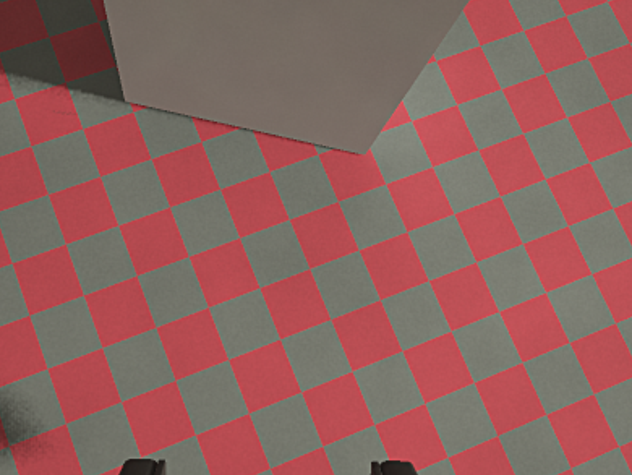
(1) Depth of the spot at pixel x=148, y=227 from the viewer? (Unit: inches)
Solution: 6.9in
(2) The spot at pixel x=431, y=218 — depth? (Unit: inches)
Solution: 7.4in
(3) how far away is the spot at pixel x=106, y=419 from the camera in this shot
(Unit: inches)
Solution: 6.5in
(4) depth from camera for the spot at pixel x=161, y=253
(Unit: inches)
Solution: 6.9in
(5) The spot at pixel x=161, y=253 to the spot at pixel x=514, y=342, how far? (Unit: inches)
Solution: 3.4in
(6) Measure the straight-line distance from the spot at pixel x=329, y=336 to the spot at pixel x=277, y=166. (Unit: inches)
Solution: 1.7in
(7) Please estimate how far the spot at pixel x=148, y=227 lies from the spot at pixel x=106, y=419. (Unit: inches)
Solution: 1.8in
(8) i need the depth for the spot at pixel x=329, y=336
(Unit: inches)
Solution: 7.0in
